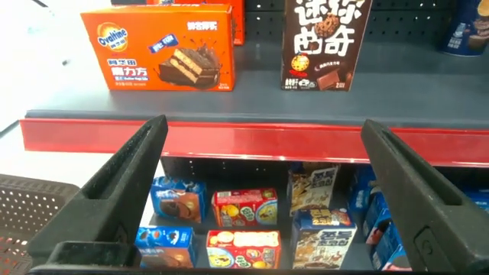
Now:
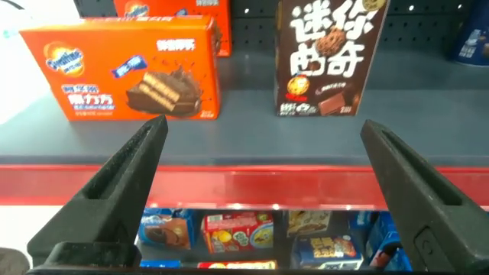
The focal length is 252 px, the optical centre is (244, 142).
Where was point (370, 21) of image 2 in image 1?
[359, 8]
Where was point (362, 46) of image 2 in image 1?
[353, 30]
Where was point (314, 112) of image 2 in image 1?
[313, 87]
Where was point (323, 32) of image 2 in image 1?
[320, 17]
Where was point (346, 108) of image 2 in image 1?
[340, 84]
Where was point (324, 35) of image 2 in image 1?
[321, 20]
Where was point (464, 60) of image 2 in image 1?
[451, 51]
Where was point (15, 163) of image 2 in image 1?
[71, 119]
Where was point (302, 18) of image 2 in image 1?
[304, 6]
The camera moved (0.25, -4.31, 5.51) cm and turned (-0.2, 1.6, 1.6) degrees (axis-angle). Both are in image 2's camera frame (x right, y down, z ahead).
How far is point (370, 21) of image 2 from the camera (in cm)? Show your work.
Match in image 1: (359, 8)
Lens distortion: small
Corrected for the turn = (359, 8) rotated by (0.2, -1.6, -1.6) degrees = (347, 5)
Parallax in x = 347 − 370 = -23 px
Pixels from centre = 347 − 244 = 103 px
Depth = (focal length × move right − pixels from centre × move ahead) / parallax = (252 × 0.25 − 103 × 5.51) / (-23) = (63 − 567.53) / (-23) = -504.53 / (-23) = 21.9 cm
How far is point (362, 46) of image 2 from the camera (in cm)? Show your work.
Match in image 1: (353, 30)
Lens distortion: small
Corrected for the turn = (353, 30) rotated by (0.2, -1.6, -1.6) degrees = (342, 27)
Parallax in x = 342 − 362 = -20 px
Pixels from centre = 342 − 244 = 98 px
Depth = (focal length × move right − pixels from centre × move ahead) / parallax = (252 × 0.25 − 98 × 5.51) / (-20) = (63 − 539.98) / (-20) = -476.98 / (-20) = 23.8 cm
